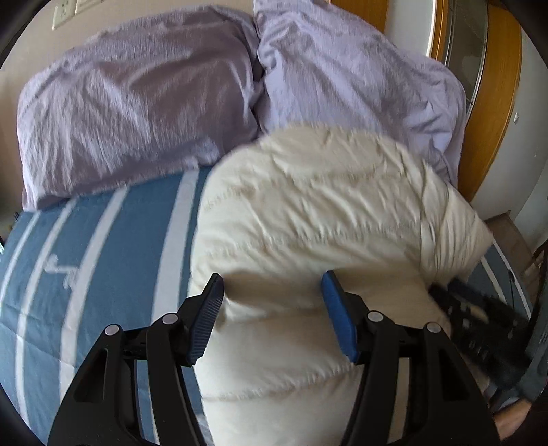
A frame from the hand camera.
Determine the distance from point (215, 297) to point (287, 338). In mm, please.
roughly 43 mm

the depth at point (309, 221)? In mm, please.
roughly 118 mm

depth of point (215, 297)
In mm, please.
roughly 98 mm

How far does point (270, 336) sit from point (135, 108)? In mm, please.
roughly 336 mm

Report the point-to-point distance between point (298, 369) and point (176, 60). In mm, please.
roughly 397 mm

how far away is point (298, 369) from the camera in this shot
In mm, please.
roughly 85 mm

